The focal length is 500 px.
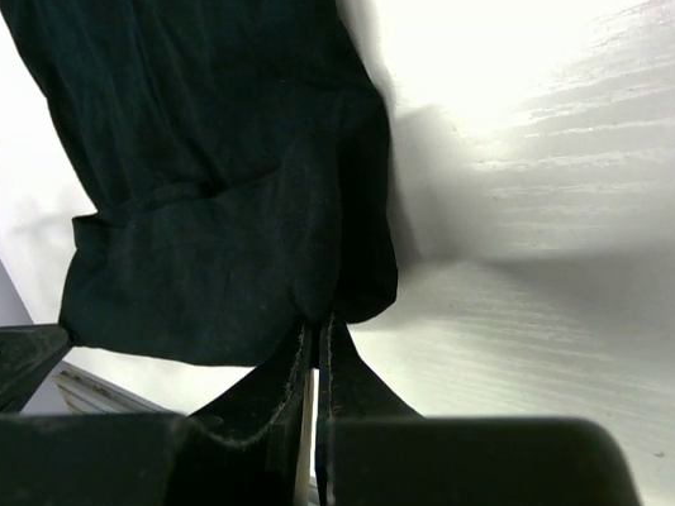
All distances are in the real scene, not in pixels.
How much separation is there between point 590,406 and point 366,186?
95mm

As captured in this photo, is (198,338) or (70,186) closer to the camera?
(198,338)

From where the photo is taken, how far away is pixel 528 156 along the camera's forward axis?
0.13 meters

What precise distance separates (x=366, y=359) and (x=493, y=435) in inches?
6.94

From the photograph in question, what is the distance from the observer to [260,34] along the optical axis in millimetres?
164

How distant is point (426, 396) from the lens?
7.54 inches

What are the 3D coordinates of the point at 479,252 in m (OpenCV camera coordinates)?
(0.043, 0.000, 0.151)

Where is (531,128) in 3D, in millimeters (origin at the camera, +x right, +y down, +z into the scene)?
(49, -31, 126)

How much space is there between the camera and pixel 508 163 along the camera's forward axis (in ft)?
0.44

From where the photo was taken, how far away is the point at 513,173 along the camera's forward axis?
13.4 cm

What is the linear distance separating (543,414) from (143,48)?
0.676 ft

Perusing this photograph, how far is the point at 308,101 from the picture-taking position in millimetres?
166

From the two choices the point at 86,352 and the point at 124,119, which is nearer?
the point at 124,119

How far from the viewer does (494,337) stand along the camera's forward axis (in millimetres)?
159

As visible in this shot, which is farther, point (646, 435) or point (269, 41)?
point (269, 41)

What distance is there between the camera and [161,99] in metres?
0.21

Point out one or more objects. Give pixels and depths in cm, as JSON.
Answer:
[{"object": "t-shirt", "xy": [209, 171], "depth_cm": 21.4}]

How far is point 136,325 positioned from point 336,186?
164mm
